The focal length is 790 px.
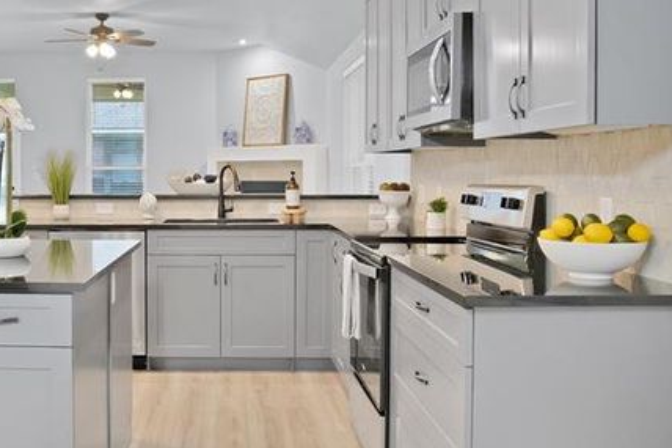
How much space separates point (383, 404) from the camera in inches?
120

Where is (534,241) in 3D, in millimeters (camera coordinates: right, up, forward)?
(701, -59, 3036)

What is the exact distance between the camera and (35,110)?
9668 millimetres

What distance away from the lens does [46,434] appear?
218 cm

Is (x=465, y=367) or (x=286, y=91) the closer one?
(x=465, y=367)

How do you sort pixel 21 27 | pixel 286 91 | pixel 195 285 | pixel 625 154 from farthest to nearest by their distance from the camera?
pixel 286 91
pixel 21 27
pixel 195 285
pixel 625 154

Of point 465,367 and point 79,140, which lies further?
point 79,140

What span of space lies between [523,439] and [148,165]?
27.5 feet

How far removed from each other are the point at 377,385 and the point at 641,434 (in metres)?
1.12

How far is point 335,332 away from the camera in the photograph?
469 centimetres

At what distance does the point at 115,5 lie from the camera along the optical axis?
727cm

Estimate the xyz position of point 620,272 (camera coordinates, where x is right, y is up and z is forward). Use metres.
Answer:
(0.83, -0.14, 2.55)

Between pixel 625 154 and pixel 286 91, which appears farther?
pixel 286 91

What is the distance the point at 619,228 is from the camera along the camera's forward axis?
7.99 ft

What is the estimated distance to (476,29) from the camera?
9.23ft

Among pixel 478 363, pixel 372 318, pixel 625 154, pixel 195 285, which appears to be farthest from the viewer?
pixel 195 285

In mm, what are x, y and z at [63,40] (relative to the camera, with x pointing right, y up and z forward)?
(-2844, 1927, 7862)

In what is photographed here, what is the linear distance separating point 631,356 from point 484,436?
0.42 metres

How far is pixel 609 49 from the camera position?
6.73 feet

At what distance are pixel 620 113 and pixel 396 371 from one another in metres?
1.28

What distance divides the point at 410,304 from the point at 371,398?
67cm

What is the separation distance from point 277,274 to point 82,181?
5.82m

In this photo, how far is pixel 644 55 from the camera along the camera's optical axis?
81.8 inches
